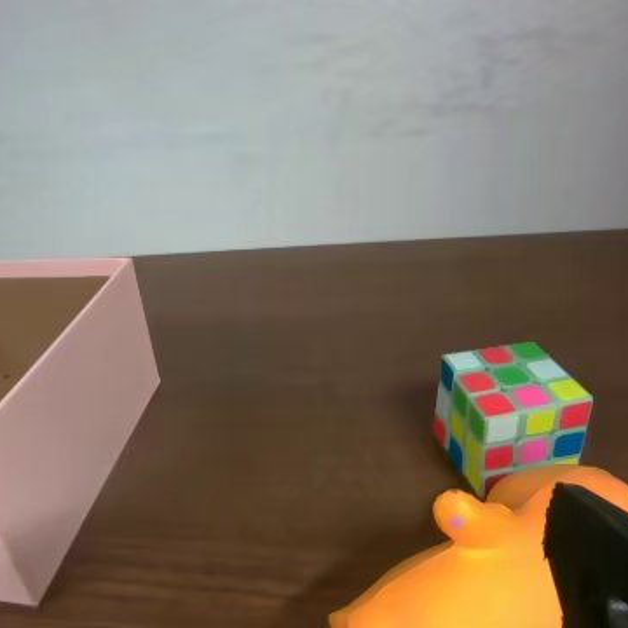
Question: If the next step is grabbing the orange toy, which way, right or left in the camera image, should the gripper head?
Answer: right

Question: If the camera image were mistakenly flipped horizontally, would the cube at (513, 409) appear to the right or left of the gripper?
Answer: left

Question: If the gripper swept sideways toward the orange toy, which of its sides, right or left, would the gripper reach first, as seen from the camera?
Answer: left

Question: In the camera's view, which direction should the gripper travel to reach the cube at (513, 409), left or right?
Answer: right

